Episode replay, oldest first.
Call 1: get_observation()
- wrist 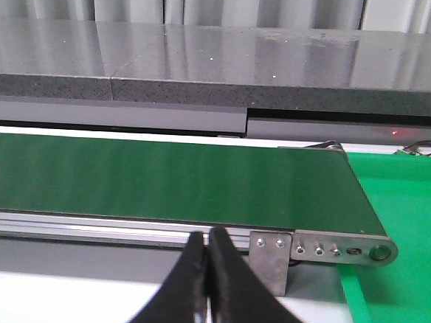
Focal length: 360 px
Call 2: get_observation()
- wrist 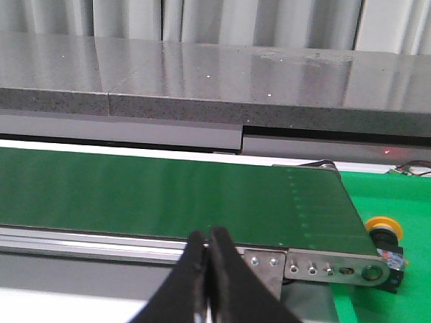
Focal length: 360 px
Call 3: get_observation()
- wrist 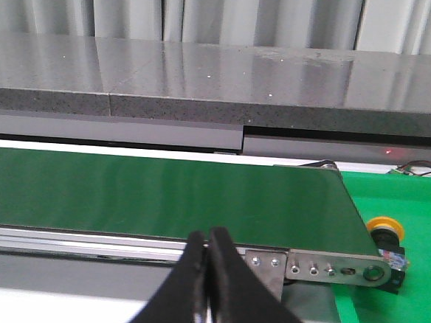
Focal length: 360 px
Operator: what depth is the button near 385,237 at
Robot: It's 383mm away.
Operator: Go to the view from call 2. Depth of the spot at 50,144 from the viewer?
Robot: The depth is 626mm.
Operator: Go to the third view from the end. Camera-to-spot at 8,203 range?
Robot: Roughly 317mm.
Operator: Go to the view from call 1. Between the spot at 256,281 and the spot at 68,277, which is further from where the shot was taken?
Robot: It would be the spot at 68,277.
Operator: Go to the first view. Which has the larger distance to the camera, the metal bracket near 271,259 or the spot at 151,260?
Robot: That's the spot at 151,260.
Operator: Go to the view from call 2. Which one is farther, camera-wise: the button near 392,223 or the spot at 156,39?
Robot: The spot at 156,39 is the farther one.
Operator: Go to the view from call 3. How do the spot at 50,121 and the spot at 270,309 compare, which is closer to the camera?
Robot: Going with the spot at 270,309.
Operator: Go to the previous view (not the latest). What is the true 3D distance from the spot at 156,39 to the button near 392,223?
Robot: Around 1005mm, point to point.
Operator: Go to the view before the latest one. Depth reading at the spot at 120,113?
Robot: Roughly 597mm.
